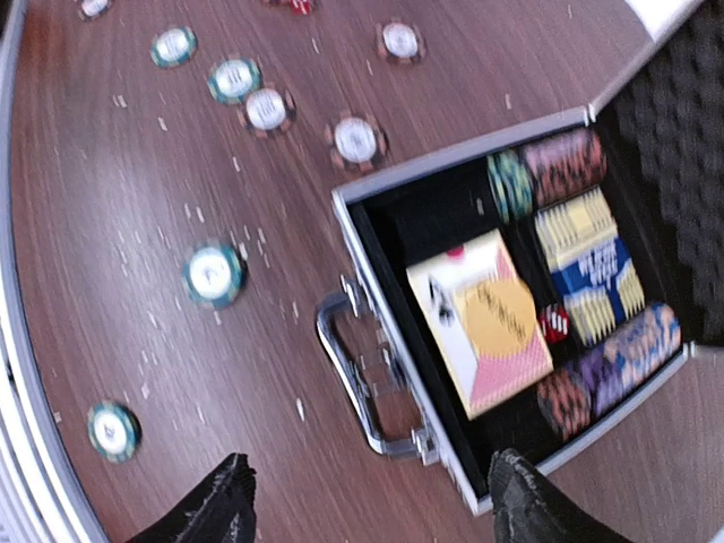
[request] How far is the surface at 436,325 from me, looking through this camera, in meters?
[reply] roughly 0.213 m
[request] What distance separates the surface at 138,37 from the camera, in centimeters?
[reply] roughly 25.5 cm
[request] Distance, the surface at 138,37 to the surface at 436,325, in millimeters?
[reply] roughly 341 mm
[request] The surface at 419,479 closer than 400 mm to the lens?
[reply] yes
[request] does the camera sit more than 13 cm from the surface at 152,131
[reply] yes
